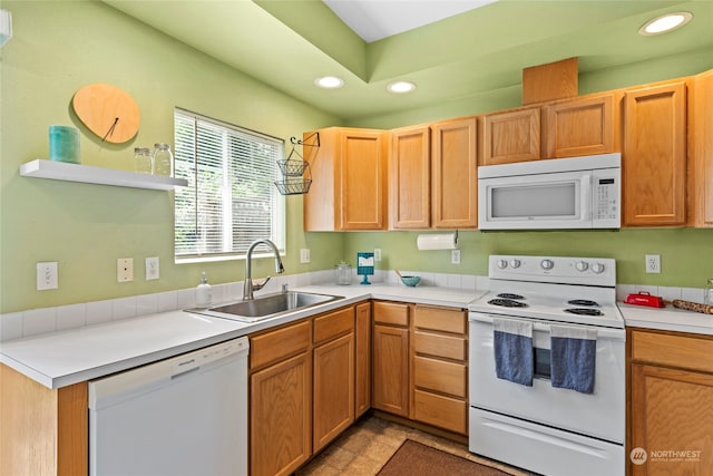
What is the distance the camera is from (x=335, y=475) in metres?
1.96

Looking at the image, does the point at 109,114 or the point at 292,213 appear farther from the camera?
the point at 292,213

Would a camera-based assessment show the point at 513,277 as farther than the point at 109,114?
Yes

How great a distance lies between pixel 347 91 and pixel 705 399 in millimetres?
2720

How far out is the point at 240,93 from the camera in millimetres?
2369

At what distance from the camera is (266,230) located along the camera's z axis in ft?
8.80

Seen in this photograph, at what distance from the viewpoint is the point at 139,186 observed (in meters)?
1.77

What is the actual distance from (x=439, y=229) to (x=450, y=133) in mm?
697

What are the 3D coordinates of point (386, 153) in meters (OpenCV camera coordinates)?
(0.24, -0.69, 2.91)

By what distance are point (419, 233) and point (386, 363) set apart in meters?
1.11

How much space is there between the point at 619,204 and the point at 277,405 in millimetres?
2116

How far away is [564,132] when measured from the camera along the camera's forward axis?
2.18 m

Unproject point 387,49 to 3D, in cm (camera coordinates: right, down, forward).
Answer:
(21, -130, 246)

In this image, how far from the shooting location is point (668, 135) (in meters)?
1.95

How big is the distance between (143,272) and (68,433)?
90cm

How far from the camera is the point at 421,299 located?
236 centimetres

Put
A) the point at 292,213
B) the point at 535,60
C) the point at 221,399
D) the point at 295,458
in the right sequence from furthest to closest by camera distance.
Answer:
the point at 292,213, the point at 535,60, the point at 295,458, the point at 221,399

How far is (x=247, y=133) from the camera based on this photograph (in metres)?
2.46

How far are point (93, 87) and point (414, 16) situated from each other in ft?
5.99

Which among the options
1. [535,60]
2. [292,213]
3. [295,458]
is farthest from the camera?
[292,213]

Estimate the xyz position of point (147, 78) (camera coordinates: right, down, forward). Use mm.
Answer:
(-1089, -830, 1859)

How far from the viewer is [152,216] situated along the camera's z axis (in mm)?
1869

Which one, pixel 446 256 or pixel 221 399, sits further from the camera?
pixel 446 256
